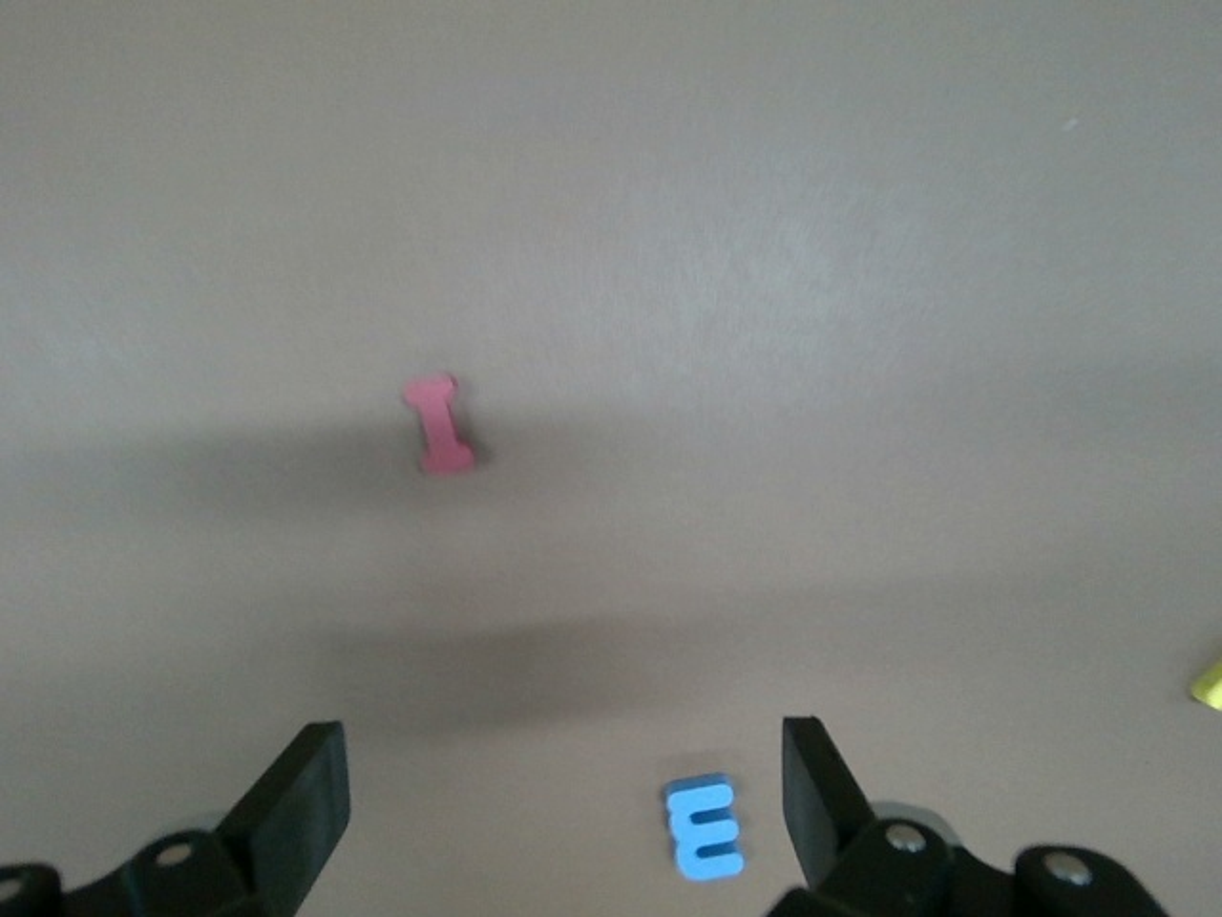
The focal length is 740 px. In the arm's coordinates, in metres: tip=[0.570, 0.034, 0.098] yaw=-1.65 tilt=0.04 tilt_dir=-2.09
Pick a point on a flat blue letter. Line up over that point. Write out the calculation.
Flat blue letter: pixel (705, 830)
Spot straight below the gripper: (572, 592)
Gap right in the picture ≈ 0.047 m
Gap up in the picture ≈ -0.091 m
Picture right, in the arm's axes = (cos(yaw), sin(yaw)) = (cos(-1.65), sin(-1.65)) = (-0.079, -0.997)
Picture up, in the arm's axes = (-sin(yaw), cos(yaw)) = (0.997, -0.079)
Move = gap right × picture right + gap up × picture up = 0.047 × (-0.079, -0.997) + (-0.091) × (0.997, -0.079) = (-0.094, -0.040) m
New position = tip + move = (0.570, 0.034) + (-0.094, -0.040) = (0.476, -0.006) m
Distance to move = √((-0.094)² + (-0.040)²) = 0.102 m
Lined up already (within 0.02 m)? 0.102 ≥ 0.02, so no
